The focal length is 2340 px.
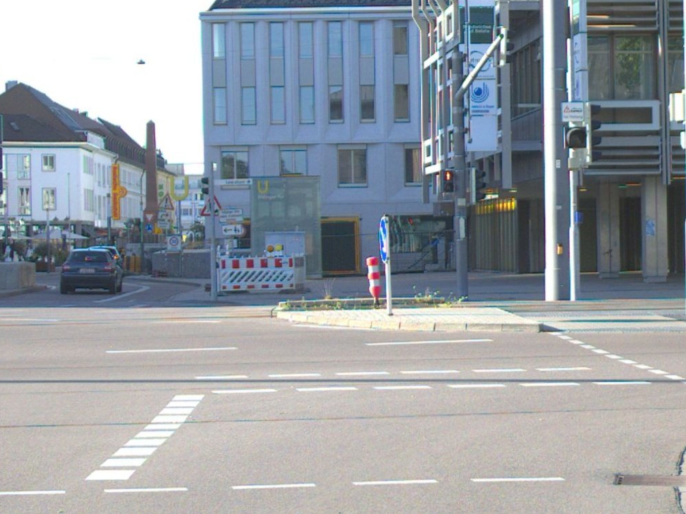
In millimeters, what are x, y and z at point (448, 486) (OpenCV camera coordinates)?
(602, 1301, 13330)

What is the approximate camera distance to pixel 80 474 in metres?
14.1

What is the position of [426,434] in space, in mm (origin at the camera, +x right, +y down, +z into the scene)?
(585, 1242, 16445)

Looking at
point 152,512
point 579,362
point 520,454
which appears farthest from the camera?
point 579,362

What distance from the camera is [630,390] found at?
20.3 metres

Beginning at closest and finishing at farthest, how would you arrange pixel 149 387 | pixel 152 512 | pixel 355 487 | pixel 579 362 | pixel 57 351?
pixel 152 512 → pixel 355 487 → pixel 149 387 → pixel 579 362 → pixel 57 351

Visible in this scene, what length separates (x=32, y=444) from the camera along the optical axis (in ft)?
52.6

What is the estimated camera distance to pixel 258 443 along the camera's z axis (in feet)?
52.2

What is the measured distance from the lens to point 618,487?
13.3m

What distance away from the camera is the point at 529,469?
14134mm

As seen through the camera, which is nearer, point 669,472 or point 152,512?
point 152,512

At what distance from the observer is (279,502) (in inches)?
496

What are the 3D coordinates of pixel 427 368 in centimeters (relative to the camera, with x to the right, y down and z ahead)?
(85, 111, 2347)

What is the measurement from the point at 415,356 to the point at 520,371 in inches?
87.2

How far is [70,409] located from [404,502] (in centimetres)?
693

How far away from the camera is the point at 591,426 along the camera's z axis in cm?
1711

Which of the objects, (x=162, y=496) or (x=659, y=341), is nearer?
(x=162, y=496)

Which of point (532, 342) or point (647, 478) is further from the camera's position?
point (532, 342)

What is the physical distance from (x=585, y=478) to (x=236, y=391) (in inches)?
289

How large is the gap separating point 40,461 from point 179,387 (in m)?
6.41

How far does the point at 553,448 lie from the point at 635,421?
2288 mm

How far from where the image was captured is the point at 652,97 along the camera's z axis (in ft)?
215

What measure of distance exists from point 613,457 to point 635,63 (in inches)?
2069
